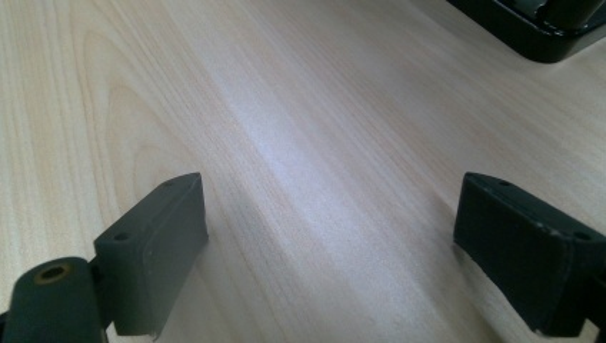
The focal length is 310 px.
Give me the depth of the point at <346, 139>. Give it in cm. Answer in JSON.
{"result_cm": 12.0}

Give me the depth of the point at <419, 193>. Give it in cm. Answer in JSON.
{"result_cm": 10.8}

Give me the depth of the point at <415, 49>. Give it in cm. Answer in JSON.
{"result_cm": 14.3}

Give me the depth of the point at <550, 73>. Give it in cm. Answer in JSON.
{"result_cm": 13.4}

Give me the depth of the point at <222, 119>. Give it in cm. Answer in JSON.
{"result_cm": 12.6}

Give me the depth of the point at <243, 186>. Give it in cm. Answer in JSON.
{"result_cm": 11.1}

